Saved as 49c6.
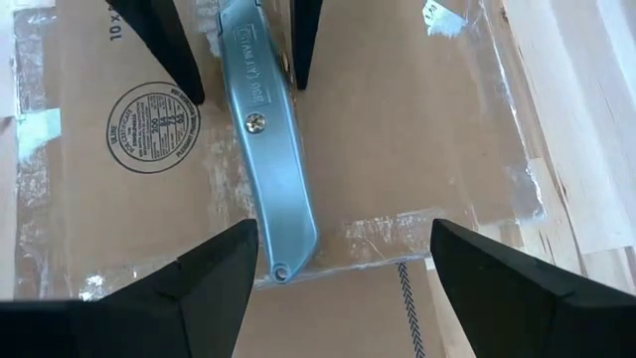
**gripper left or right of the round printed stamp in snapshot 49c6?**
right

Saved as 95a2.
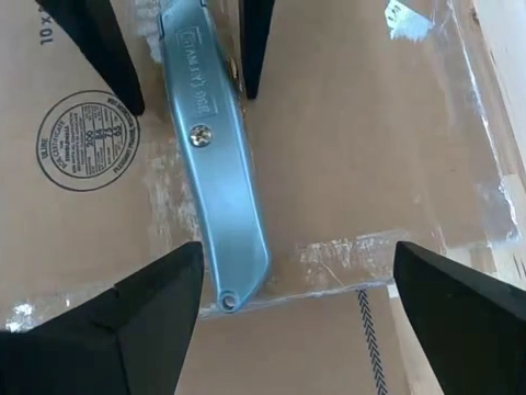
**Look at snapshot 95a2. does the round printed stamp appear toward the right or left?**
left

